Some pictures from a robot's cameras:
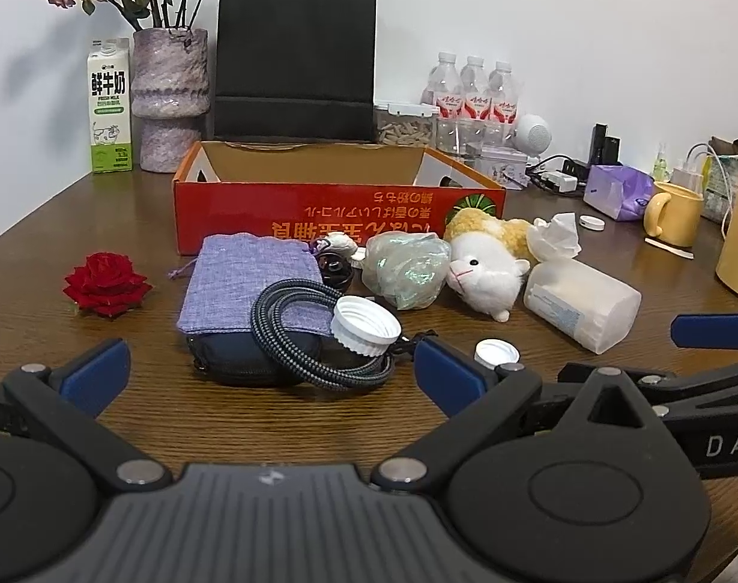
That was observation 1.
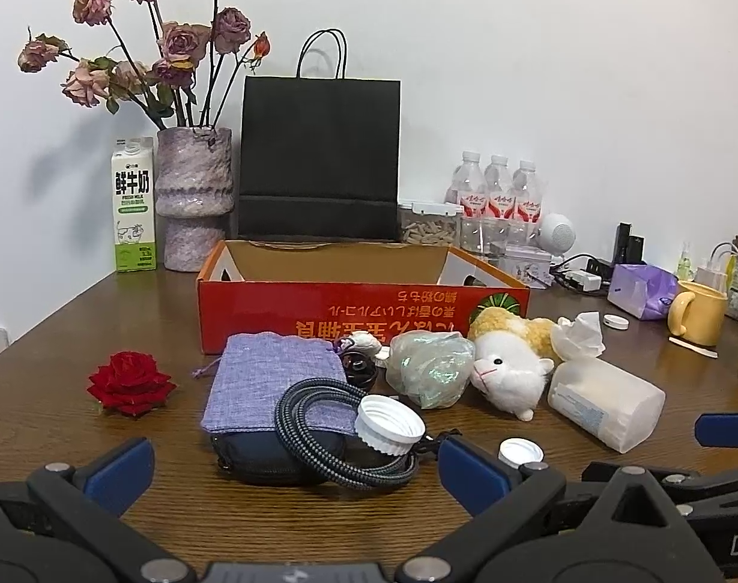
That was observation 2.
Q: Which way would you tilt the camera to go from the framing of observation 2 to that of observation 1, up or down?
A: down
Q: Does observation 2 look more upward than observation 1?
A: yes
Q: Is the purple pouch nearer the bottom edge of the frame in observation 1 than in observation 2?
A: no
